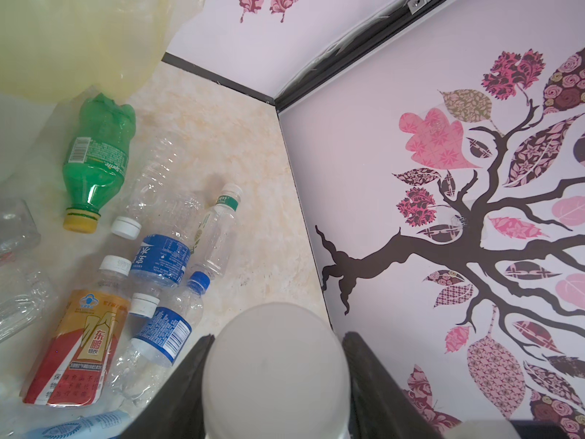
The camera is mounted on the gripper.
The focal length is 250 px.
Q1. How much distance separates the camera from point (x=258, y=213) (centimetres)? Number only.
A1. 54.8

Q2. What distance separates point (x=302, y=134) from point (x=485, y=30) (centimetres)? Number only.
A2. 44.3

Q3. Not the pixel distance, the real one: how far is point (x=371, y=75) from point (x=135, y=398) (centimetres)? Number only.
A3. 74.1

